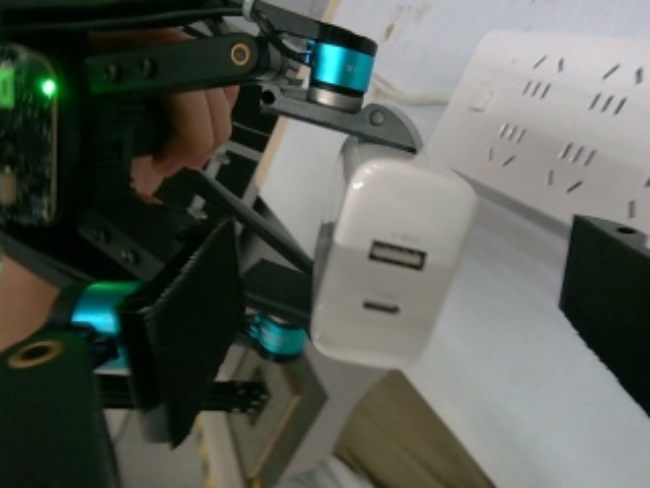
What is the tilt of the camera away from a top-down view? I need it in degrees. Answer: 59 deg
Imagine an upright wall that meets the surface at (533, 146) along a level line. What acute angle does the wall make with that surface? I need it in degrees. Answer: 88 deg
